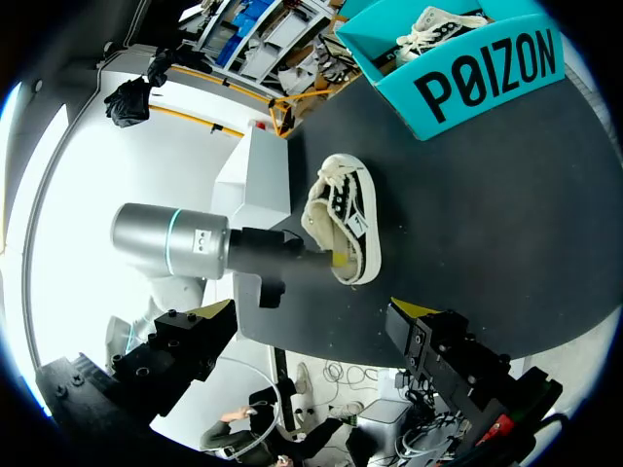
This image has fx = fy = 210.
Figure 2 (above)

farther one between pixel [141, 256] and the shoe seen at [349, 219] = shoe seen at [349, 219]
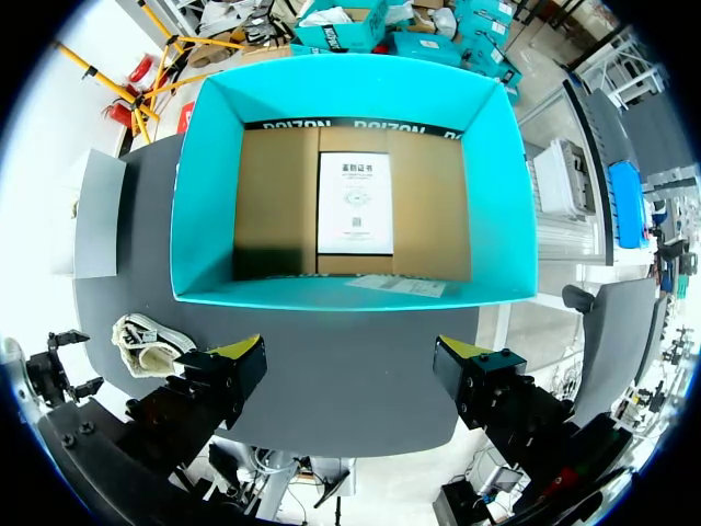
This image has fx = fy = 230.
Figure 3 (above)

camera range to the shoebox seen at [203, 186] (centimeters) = 24.1
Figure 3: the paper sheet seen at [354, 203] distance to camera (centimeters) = 34.8
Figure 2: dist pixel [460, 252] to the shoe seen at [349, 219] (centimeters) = 17.9
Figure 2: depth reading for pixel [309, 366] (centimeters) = 141.0
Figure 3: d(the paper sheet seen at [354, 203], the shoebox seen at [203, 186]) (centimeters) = 22.1
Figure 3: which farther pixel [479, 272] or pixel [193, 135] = pixel [479, 272]
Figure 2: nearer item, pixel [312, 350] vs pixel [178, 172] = pixel [312, 350]
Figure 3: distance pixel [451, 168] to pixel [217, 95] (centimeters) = 38.6
